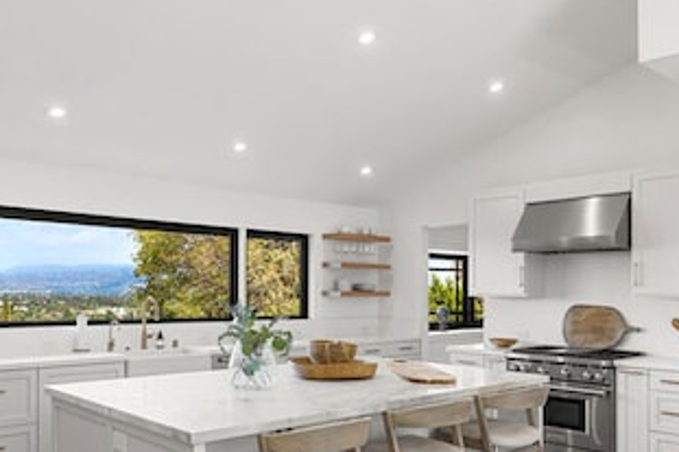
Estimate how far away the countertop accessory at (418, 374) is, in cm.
354.9
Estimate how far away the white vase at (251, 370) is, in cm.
315.0
